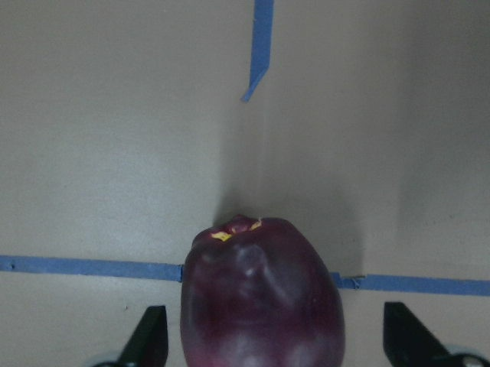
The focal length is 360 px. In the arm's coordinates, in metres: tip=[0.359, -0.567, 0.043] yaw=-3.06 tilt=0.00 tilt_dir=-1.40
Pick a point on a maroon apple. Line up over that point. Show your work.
Maroon apple: pixel (262, 306)
Going straight down, the gripper lands at: (273, 312)
Gap right in the image ≈ -0.004 m
Gap up in the image ≈ 0.010 m
Image right, in the arm's axes = (cos(yaw), sin(yaw)) = (cos(-3.06), sin(-3.06)) = (-0.997, -0.082)
Image up, in the arm's axes = (-sin(yaw), cos(yaw)) = (0.082, -0.997)
Move = gap right * image right + gap up * image up = -0.004 * (-0.997, -0.082) + 0.010 * (0.082, -0.997) = (0.005, -0.010) m
New position = tip + move = (0.359, -0.567) + (0.005, -0.010) = (0.364, -0.577) m
Length of the move = sqrt(0.005^2 + (-0.010)^2) = 0.011 m
Lined up before the move (within 0.02 m)? 0.011 < 0.02, so yes
